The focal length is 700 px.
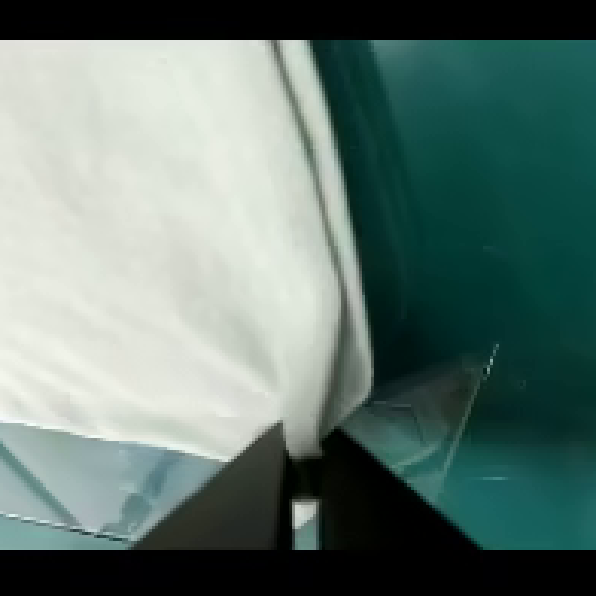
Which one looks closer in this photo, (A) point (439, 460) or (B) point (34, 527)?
(A) point (439, 460)

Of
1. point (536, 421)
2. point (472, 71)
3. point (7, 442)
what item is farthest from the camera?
point (7, 442)

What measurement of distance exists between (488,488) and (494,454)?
14 mm

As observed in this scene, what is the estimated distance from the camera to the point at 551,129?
11.1 cm

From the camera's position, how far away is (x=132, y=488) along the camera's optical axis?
0.812 feet

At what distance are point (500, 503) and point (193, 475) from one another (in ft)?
0.323

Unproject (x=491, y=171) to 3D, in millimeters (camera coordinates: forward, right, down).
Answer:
(119, 32, -21)

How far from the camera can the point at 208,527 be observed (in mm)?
108

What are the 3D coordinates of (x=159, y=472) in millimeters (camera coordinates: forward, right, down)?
(232, -47, 59)

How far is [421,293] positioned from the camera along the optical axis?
0.141 m

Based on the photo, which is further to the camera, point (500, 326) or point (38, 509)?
point (38, 509)

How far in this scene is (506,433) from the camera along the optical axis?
0.525 ft

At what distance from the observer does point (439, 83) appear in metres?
0.112

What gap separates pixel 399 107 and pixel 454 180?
0.052ft

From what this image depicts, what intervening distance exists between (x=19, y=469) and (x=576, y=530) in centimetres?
20.4

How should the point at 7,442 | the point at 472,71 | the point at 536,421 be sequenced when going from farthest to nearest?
the point at 7,442 > the point at 536,421 > the point at 472,71

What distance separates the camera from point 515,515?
18.0cm

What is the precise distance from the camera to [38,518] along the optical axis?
300 millimetres

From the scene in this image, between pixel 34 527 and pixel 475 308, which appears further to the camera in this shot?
pixel 34 527

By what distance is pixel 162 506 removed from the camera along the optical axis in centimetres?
25.0

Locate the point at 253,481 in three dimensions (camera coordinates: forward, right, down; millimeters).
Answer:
(126, -8, 34)

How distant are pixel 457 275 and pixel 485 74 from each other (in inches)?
1.56

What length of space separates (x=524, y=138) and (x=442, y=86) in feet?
0.050
